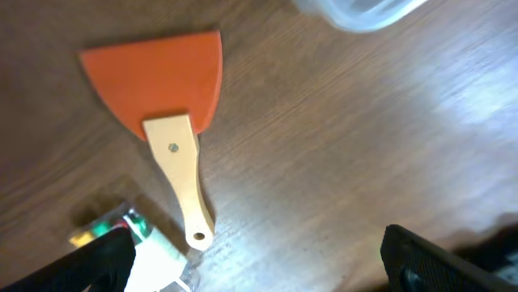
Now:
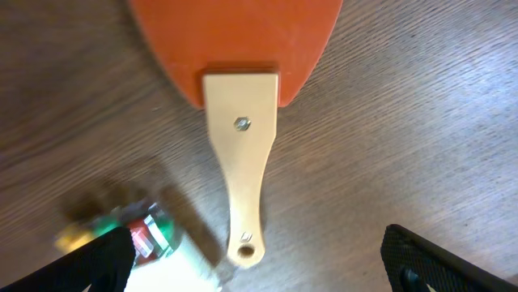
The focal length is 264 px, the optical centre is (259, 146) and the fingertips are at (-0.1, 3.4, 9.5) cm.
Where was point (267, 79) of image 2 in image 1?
[181, 119]
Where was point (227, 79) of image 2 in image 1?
[157, 122]
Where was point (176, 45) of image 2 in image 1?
[124, 106]
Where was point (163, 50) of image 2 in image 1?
[117, 110]
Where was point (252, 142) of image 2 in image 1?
[183, 159]
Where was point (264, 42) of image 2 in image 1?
[177, 97]
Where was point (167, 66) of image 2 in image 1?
[121, 119]
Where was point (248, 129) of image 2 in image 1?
[178, 150]
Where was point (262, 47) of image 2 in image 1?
[176, 100]
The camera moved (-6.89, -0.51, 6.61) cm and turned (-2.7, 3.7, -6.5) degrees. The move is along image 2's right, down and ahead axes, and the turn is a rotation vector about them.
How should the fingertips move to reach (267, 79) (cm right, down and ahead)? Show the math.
Match in image 1: (181, 119)
Lens distortion: small
With the camera's turn undone = (181, 119) rotated by (2.7, -3.7, 6.5) degrees = (166, 96)
Shift in x = 166 - 267 = -101 px
Pixels from centre = 166 - 259 = -93 px
Depth = (focal length × move right - pixels from centre × move ahead) / shift = (264 × (-6.89) - (-93) × 6.61) / (-101) = (-1818.96 - (-614.73)) / (-101) = -1204.23 / (-101) = 11.9 cm
Right of the camera = (x - centre x) × depth / focal length = (267 - 259) × 11.9 / 264 = 0.4 cm
Down from the camera = (y - centre y) × depth / focal length = (79 - 146) × 11.9 / 264 = -3.0 cm
From the fingertips = (right, down, depth) - fingertips = (0.4, -3.0, 11.9) - (-0.1, 3.4, 9.5) = (0.5, -6.4, 2.4) cm
If I closed now, would that point be between the fingertips? no
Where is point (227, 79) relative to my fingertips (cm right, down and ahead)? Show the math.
Match in image 1: (157, 122)
Lens distortion: small
With the camera's turn undone = (157, 122) rotated by (2.7, -3.7, 6.5) degrees = (140, 96)
Shift in x = 140 - 227 = -87 px
Pixels from centre = 140 - 259 = -119 px
Depth = (focal length × move right - pixels from centre × move ahead) / shift = (264 × (-6.89) - (-119) × 6.61) / (-87) = (-1818.96 - (-786.59)) / (-87) = -1032.37 / (-87) = 11.9 cm
Right of the camera = (x - centre x) × depth / focal length = (227 - 259) × 11.9 / 264 = -1.4 cm
Down from the camera = (y - centre y) × depth / focal length = (79 - 146) × 11.9 / 264 = -3.0 cm
From the fingertips = (right, down, depth) - fingertips = (-1.4, -3.0, 11.9) - (-0.1, 3.4, 9.5) = (-1.3, -6.4, 2.4) cm
If I closed now, would that point be between the fingertips? no
